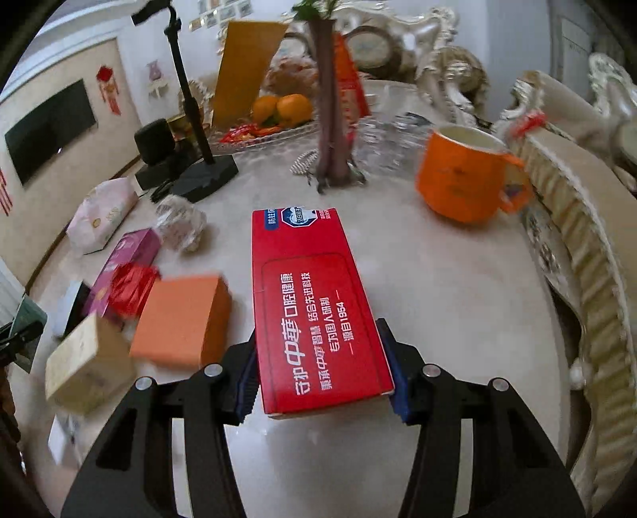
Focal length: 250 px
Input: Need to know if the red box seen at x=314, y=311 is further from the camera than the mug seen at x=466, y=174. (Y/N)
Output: N
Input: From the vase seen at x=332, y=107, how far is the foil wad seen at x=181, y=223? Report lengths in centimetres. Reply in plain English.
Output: Best guess: 19.0 cm.
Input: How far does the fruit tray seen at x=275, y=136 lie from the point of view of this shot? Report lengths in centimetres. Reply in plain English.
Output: Around 35.5 cm.
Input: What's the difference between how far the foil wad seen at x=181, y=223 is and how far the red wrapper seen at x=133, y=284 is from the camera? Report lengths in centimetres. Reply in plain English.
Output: 4.1 cm, approximately.
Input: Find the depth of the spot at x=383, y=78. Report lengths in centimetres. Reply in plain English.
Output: 110.0 cm or so.
